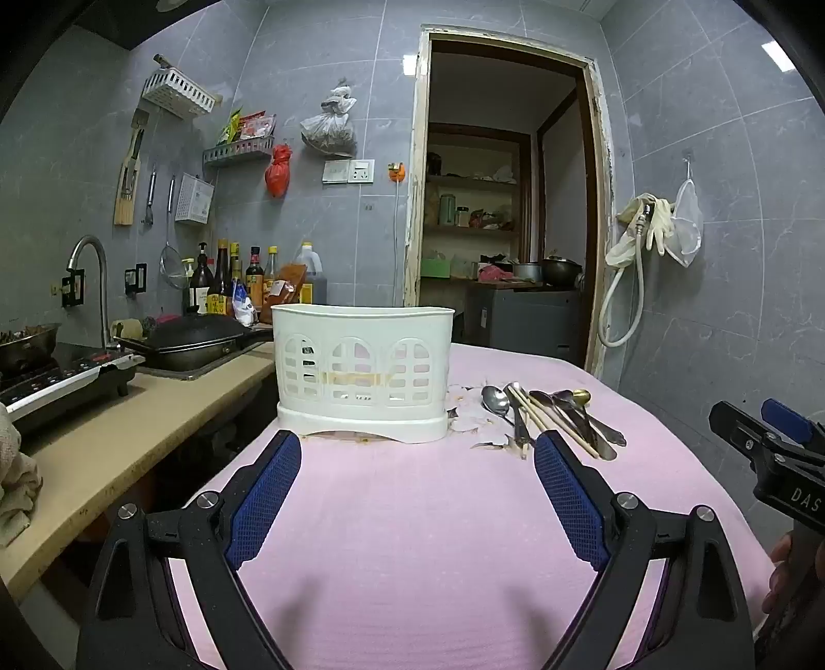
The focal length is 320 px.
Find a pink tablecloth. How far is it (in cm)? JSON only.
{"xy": [412, 515], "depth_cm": 19.9}
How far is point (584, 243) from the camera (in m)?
1.386
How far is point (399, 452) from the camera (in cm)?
28.6
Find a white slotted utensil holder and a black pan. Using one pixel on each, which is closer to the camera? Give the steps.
White slotted utensil holder: pixel (362, 371), depth: about 29.2 cm
Black pan: pixel (196, 338), depth: about 52.8 cm
Compare the depths: 29.2 < 52.8
Closer: white slotted utensil holder
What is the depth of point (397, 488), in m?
0.230
